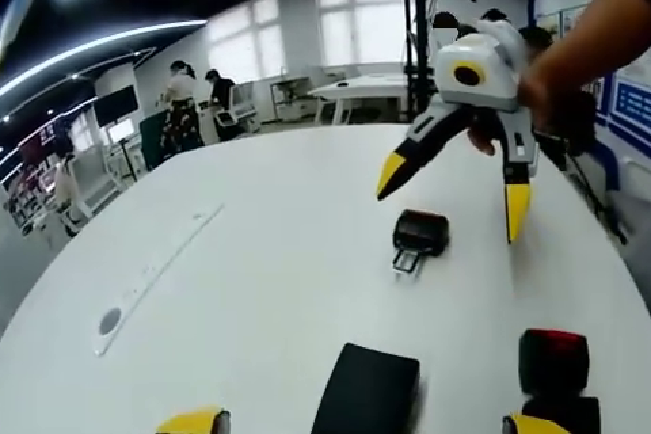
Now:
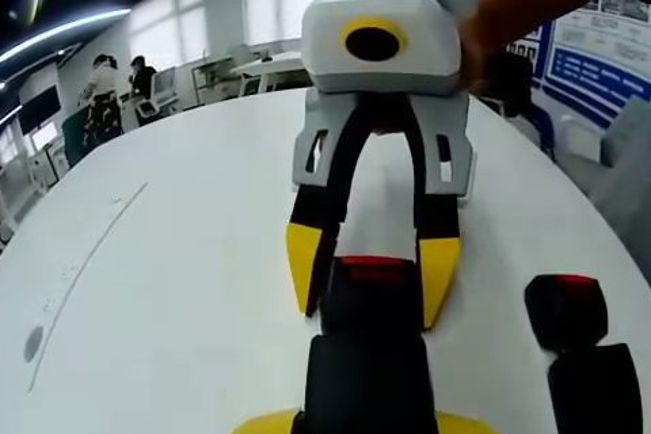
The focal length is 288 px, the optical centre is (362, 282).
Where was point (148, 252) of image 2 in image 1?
[225, 268]
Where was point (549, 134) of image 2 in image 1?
[614, 174]
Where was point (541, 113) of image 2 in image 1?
[607, 151]
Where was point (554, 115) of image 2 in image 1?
[618, 155]
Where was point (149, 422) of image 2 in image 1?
[209, 395]
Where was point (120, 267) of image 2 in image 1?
[199, 276]
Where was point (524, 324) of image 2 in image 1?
[513, 368]
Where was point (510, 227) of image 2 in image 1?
[528, 281]
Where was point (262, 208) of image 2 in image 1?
[322, 245]
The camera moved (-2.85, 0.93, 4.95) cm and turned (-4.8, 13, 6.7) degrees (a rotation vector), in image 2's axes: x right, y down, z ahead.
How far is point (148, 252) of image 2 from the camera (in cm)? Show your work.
Match in image 1: (225, 268)
Lens distortion: too large to triangulate
Depth by eye ≈ 20.1 cm
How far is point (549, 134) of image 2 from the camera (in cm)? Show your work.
Match in image 1: (614, 174)
Lens distortion: too large to triangulate
Depth by eye ≈ 158.9 cm
